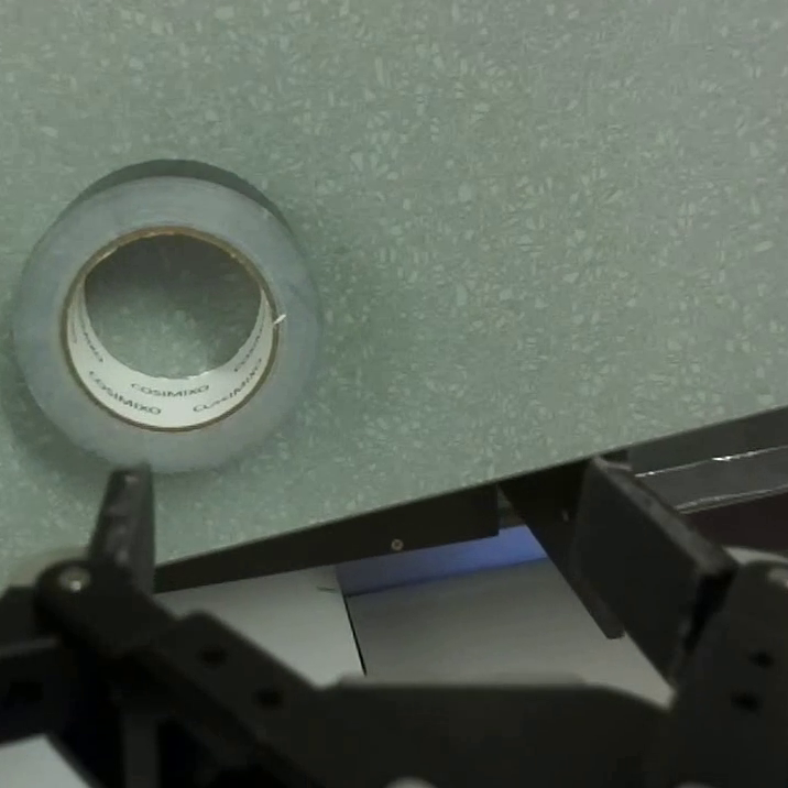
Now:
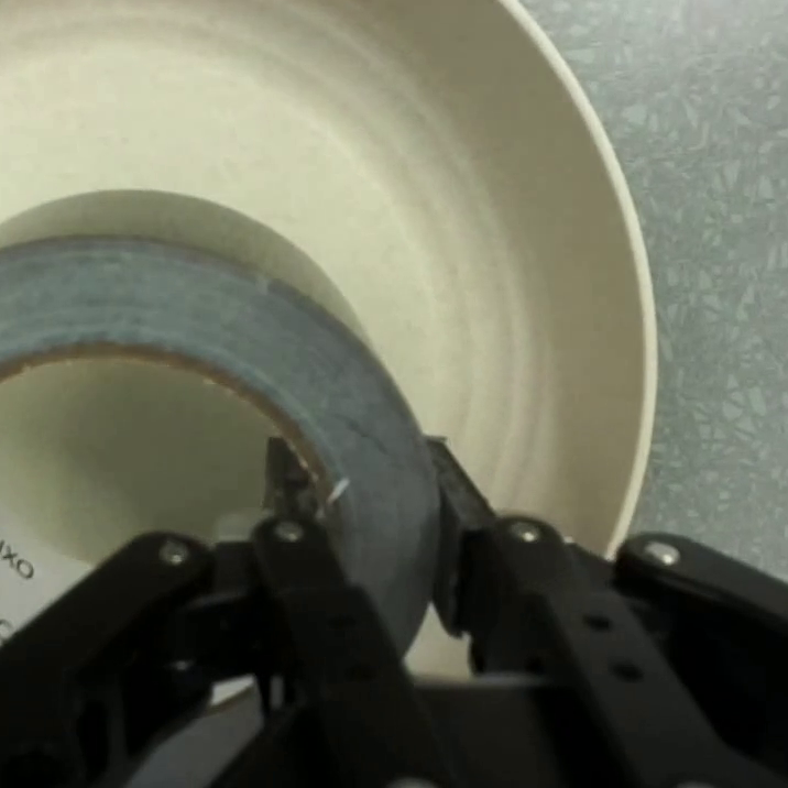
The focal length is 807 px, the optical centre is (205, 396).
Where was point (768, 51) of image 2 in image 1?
out of view
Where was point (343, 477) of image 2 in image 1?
moved
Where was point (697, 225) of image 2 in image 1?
out of view
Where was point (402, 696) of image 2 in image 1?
on the gripper
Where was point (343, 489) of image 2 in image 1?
moved
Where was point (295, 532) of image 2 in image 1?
on the gripper
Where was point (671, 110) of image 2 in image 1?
out of view
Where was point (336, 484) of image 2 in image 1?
moved
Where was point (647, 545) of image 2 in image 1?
on the gripper
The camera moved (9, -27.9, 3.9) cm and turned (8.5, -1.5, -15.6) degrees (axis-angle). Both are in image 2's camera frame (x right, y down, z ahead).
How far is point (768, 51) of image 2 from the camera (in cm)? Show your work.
Match in image 1: out of view, so can't triangulate
Depth by eye ~ 18.9 cm
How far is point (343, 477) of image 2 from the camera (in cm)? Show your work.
Match in image 1: it moved, so can't triangulate
Depth by eye ~ 14.1 cm
